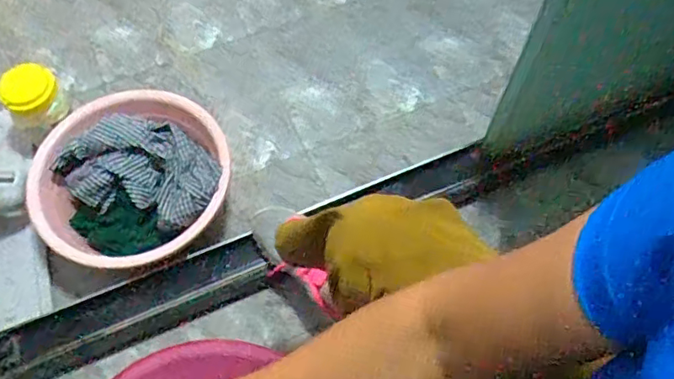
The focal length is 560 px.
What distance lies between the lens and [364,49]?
1.074m

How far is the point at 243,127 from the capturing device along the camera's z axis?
1051 mm

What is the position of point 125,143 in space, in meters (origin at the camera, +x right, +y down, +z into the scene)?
(-0.326, -0.071, 0.862)

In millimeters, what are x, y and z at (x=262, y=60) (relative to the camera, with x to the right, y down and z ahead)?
(-149, -257, 1116)

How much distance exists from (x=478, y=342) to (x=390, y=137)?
73.2 centimetres

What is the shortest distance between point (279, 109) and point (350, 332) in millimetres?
710

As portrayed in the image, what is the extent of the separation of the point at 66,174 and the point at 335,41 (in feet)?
1.749

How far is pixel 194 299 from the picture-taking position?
2.922 feet

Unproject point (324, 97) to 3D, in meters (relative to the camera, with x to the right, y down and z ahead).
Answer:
(-0.025, -0.180, 1.096)

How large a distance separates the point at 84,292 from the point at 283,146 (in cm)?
42.0

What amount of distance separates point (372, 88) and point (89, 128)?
20.06 inches

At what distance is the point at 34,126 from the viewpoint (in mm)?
961

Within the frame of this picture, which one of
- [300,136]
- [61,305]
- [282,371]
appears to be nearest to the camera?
[282,371]

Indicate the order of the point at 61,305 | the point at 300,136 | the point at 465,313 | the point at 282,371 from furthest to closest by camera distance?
the point at 300,136, the point at 61,305, the point at 282,371, the point at 465,313

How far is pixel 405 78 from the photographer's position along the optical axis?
3.496 ft

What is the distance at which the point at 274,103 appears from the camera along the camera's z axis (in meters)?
1.108

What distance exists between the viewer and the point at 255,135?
1050 mm

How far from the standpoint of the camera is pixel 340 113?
1.083 m

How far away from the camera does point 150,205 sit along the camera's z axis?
0.868 m

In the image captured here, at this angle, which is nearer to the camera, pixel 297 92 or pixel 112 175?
pixel 112 175

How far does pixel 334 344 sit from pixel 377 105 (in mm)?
705

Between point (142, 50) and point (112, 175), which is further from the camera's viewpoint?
point (142, 50)

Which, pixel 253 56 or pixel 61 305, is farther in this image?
pixel 253 56
